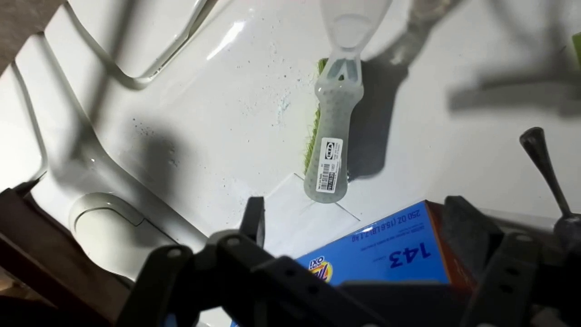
[request] Measure how far point x=240, y=58 and point x=418, y=292 are from each other. (in millimeters) Digits only.
[reply] 264
[request] What is the distance between the camera and point x=74, y=151? (in millimeters) Digits only.
[reply] 406
[request] Between point x=358, y=88 and point x=418, y=292, which is further from where the shot was taken?
[reply] point x=358, y=88
